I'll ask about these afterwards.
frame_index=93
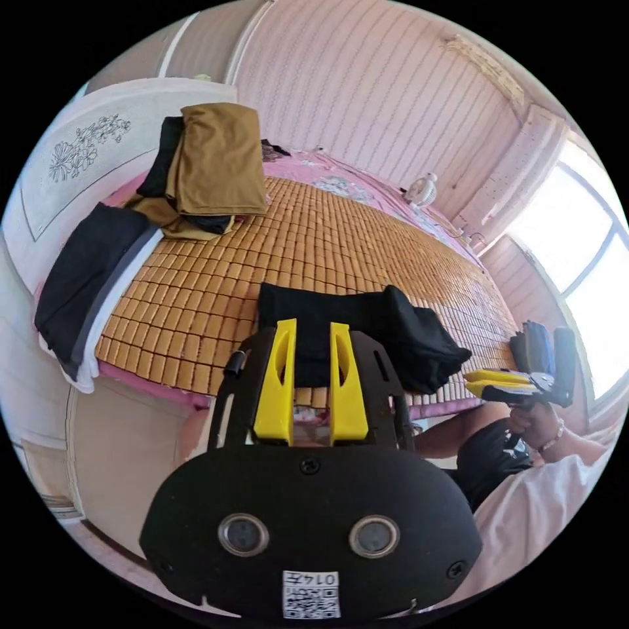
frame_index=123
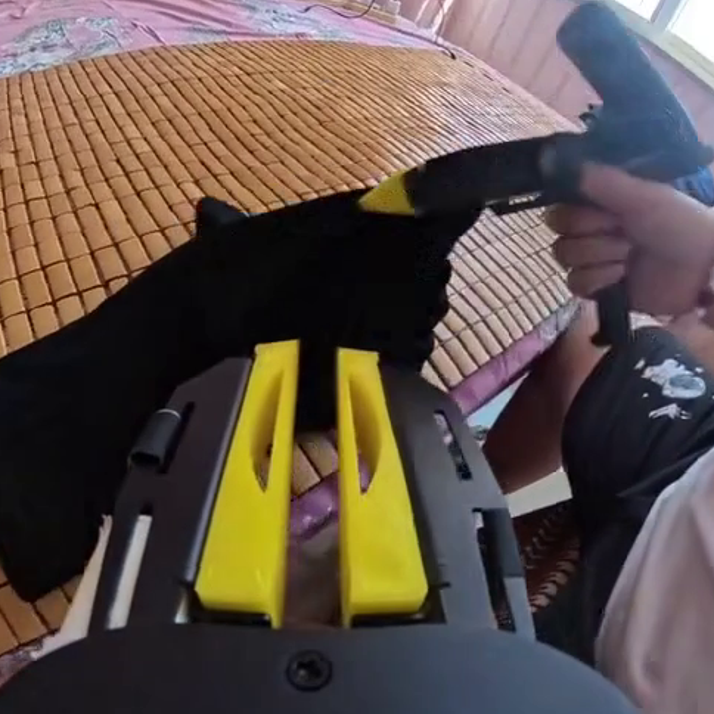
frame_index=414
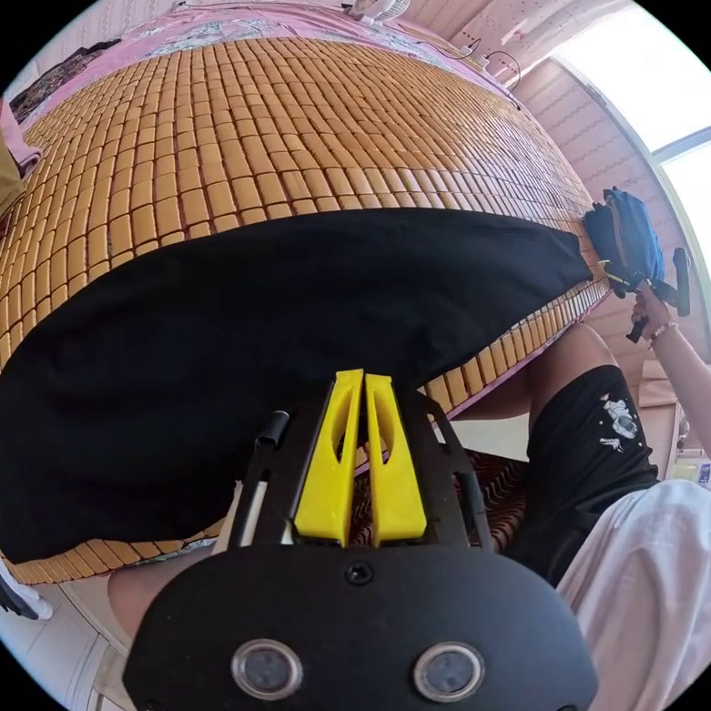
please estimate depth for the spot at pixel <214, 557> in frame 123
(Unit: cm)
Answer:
6.5 centimetres.
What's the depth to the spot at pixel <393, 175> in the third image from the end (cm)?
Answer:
145.2 centimetres.
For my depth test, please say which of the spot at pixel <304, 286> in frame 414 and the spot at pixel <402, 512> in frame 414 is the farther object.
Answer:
The spot at pixel <304, 286> in frame 414.
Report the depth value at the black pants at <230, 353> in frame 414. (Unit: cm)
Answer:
17.5 centimetres.
